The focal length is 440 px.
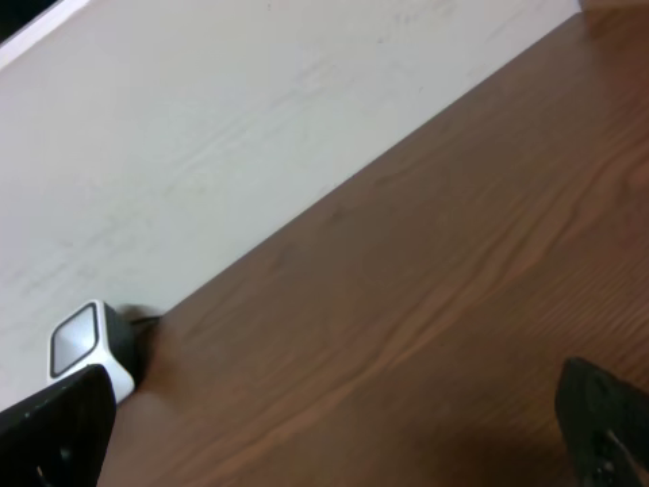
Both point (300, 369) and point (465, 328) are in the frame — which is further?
point (300, 369)

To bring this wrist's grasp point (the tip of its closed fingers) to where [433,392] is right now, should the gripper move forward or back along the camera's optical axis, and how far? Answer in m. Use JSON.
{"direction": "forward", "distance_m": 0.189}

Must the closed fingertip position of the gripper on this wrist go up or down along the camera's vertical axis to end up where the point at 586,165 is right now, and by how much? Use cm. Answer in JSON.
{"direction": "up", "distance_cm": 9.9}

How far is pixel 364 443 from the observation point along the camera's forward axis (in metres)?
0.286

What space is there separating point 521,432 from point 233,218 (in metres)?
0.455

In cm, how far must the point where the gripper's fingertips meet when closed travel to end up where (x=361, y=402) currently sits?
23.2

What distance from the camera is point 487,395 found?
26.1 centimetres

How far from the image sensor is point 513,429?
0.238 metres

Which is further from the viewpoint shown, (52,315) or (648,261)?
(52,315)

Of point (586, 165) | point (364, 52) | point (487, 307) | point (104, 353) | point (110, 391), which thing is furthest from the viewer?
point (364, 52)

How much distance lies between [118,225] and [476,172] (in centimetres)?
44.3

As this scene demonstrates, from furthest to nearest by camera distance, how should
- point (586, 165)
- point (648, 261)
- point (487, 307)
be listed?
point (586, 165) > point (487, 307) > point (648, 261)

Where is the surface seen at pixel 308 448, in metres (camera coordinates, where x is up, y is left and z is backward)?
(-0.144, 0.011, -0.307)

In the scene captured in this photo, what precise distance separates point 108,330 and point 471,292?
1.367ft

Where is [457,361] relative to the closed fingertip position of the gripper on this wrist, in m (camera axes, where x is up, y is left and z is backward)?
(-0.044, -0.088, -0.196)

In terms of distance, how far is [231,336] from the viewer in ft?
1.575

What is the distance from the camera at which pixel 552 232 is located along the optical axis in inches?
12.94

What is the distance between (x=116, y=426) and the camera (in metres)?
0.475

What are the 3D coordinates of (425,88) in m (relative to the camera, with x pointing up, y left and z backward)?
(0.212, -0.139, -0.597)

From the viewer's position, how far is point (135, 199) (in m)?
0.563

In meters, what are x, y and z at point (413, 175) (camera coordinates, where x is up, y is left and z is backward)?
(0.082, -0.106, -0.523)

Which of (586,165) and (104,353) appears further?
(104,353)

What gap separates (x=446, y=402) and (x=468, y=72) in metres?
0.487

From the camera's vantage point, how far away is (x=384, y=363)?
0.327 metres

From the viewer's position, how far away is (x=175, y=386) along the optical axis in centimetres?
47.0

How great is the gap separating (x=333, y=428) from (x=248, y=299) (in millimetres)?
244

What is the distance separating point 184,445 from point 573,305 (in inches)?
13.14
